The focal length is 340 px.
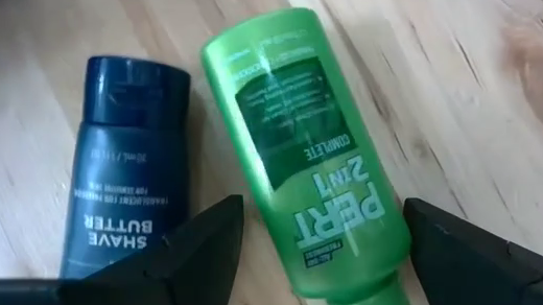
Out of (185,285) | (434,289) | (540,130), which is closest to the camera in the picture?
(185,285)

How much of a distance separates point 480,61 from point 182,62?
0.343 ft

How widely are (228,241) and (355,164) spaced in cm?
3.9

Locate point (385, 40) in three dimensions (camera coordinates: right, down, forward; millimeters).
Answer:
(40, -39, 117)

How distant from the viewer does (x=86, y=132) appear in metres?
0.10

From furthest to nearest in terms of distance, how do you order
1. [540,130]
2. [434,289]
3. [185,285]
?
[540,130] > [434,289] > [185,285]

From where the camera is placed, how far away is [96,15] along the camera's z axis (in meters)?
0.12

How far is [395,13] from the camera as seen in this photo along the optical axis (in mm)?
117

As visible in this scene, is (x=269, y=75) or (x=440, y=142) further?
(x=440, y=142)

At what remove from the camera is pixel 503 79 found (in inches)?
4.43

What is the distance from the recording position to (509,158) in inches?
4.32

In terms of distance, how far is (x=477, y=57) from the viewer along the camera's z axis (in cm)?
11.4

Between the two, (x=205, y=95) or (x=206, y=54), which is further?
(x=205, y=95)

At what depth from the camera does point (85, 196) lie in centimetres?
9.5

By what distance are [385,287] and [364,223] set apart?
0.02 meters

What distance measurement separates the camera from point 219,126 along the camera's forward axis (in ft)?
0.39

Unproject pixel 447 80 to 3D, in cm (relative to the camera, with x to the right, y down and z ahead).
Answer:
(6.1, -2.5, 11.4)

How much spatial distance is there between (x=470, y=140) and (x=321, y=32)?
2.50 inches

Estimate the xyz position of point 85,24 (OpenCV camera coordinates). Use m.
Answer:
(-0.065, -0.045, 0.124)

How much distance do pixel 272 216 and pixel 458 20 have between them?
3.76 inches

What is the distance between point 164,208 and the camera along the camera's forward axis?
97 mm

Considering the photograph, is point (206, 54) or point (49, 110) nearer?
point (206, 54)
